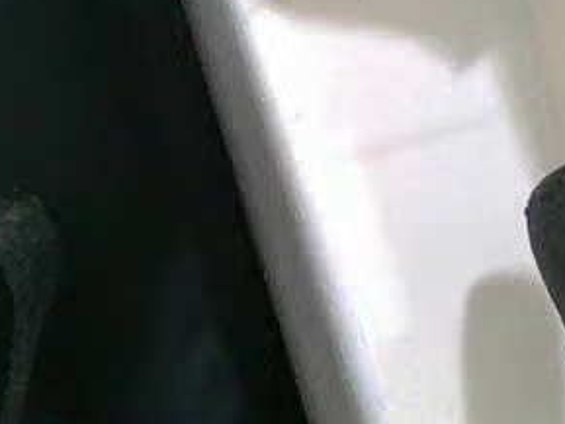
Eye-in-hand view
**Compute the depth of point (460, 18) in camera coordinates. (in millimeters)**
145 mm from the camera.

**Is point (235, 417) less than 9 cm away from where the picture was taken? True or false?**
False

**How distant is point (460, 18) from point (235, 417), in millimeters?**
roughly 81 mm

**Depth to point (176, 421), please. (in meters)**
It's about 0.129 m away.

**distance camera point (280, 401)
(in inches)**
The camera is 5.3 in from point (280, 401).

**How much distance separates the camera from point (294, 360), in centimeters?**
It's 13.6 cm away.

